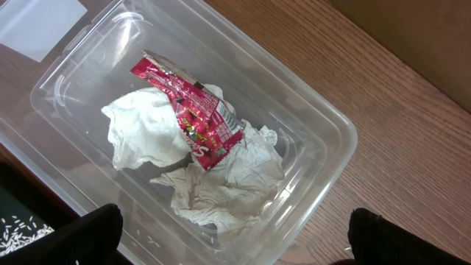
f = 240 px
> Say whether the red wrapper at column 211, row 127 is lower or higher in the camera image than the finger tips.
higher
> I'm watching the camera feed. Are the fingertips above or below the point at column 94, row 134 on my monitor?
below
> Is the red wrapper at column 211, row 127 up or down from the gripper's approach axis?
down
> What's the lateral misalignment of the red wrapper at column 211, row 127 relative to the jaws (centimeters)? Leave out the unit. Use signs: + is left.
+2.5
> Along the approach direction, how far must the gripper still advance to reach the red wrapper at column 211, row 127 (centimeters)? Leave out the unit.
15.4
